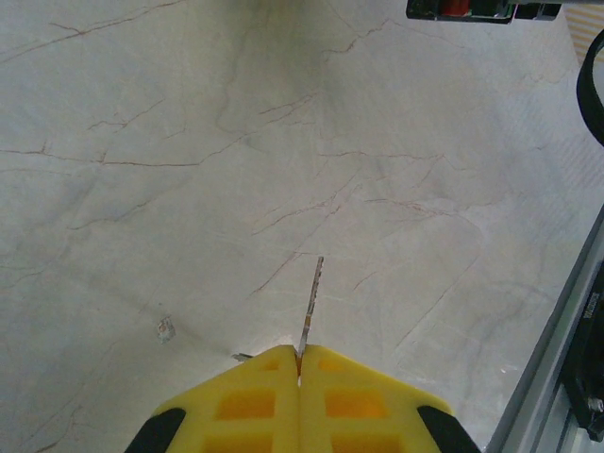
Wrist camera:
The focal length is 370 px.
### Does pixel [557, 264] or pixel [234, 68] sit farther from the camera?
pixel [557, 264]

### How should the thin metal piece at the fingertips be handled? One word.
Carefully

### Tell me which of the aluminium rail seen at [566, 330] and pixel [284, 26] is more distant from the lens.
aluminium rail seen at [566, 330]

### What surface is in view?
It is a pale grey, marble-look surface with reddish-brown veins.

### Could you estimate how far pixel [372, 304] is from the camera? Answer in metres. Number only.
0.171

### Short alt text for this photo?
Yellow gripper holding a thin metal piece

